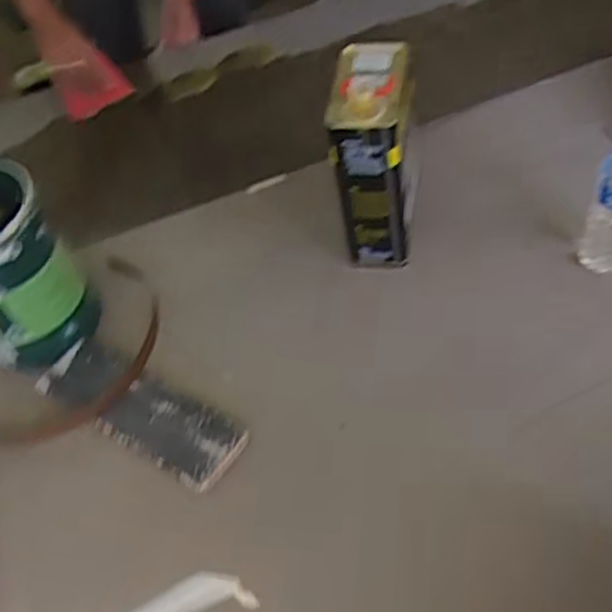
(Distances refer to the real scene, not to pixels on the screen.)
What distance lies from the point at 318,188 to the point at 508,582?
65.7 centimetres

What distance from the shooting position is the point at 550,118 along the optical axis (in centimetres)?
115.2

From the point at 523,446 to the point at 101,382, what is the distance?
1.814 ft

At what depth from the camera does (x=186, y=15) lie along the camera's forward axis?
137.5 cm

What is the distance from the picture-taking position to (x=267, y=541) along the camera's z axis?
0.732 metres

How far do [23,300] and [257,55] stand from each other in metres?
0.651

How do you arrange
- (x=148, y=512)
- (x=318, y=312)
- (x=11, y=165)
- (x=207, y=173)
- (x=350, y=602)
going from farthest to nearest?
(x=207, y=173), (x=318, y=312), (x=11, y=165), (x=148, y=512), (x=350, y=602)

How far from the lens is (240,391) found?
914mm

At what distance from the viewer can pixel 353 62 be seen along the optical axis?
89.6cm

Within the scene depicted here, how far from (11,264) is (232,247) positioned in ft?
1.027

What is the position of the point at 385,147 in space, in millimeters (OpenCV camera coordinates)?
(96, -186, 841)

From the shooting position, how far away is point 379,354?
1.018m

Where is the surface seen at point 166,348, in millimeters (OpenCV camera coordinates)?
(-184, 60, 947)

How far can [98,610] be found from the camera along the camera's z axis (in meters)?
0.751

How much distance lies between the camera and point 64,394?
0.927 metres

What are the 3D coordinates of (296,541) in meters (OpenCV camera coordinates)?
(-0.010, 0.251, 0.716)

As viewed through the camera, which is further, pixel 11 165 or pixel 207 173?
pixel 207 173

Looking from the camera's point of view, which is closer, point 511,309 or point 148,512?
point 148,512

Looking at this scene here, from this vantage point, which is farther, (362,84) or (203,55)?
(203,55)

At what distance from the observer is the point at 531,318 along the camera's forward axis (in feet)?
3.247

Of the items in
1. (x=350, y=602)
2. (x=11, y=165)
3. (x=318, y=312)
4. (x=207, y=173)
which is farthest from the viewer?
(x=207, y=173)

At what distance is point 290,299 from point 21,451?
40.7 centimetres

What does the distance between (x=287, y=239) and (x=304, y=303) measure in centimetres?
11.1
